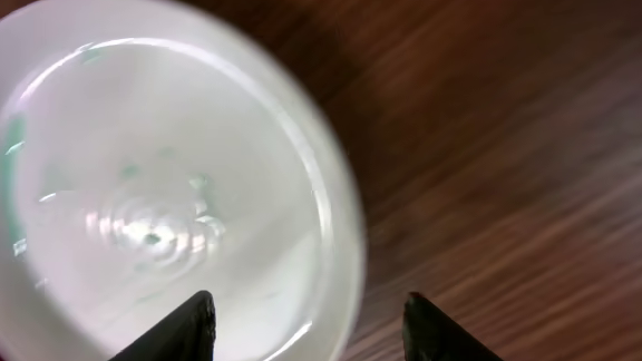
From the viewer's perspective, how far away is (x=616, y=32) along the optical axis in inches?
4.48

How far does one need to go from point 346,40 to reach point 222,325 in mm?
130

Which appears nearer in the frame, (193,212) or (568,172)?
(568,172)

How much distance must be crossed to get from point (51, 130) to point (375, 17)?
14.1cm

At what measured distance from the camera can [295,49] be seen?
132 mm

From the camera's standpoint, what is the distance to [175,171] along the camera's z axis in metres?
0.147

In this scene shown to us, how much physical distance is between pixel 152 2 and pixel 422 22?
0.089m

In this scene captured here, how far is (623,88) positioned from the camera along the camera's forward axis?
11.7cm

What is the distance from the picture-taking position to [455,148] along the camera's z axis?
13.1 centimetres

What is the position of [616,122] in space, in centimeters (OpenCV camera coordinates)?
(9.6, -1.9, 12.0)

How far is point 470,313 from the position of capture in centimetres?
14.5

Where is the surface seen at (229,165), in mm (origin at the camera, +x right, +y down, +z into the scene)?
(-37, -6, 142)

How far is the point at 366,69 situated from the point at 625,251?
11.1 cm

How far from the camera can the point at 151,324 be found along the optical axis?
17.1cm

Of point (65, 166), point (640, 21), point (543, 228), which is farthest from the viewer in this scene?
point (65, 166)

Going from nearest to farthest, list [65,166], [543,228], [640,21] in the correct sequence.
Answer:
[640,21] → [543,228] → [65,166]

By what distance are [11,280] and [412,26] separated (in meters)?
0.212

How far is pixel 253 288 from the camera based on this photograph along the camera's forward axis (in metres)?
0.153

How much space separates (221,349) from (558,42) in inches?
6.98

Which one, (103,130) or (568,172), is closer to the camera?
(568,172)

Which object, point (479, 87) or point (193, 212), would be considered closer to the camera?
point (479, 87)

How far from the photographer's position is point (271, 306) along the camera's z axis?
0.152 m

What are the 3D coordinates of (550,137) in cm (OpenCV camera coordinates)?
(7.8, -1.5, 12.5)
